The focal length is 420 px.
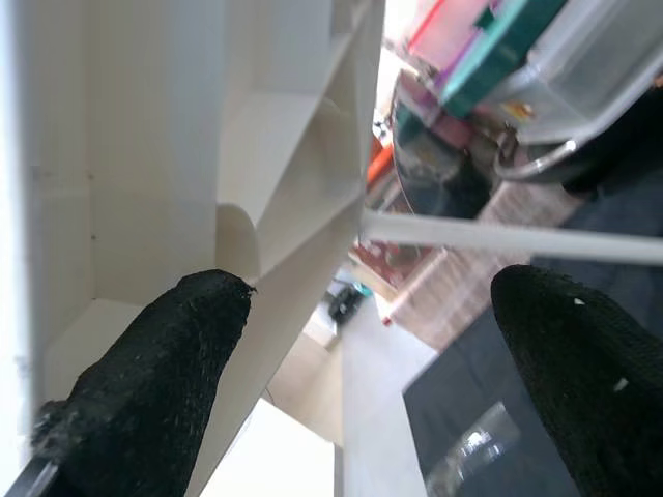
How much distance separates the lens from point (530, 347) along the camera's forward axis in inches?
3.36

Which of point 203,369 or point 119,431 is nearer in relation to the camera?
point 119,431

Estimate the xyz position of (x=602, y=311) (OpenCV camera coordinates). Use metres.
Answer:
(0.044, 0.011, 0.070)

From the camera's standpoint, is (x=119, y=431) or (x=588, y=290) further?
(x=588, y=290)

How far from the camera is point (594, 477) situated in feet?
0.228

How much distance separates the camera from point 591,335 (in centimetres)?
6.7

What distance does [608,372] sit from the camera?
0.063m

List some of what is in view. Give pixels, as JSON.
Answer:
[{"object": "white ribbed underside", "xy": [270, 175]}]

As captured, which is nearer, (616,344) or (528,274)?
(616,344)

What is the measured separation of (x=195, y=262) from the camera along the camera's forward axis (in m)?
0.100

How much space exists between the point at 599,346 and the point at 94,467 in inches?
2.85

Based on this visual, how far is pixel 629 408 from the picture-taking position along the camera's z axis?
0.059m

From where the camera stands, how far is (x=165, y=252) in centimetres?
9.8

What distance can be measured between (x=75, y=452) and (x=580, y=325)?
0.075m

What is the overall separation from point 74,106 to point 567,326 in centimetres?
10.5

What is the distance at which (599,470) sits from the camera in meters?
0.068

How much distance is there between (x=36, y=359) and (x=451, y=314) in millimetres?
895

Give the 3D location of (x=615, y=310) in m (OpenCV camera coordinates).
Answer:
(0.047, 0.011, 0.071)
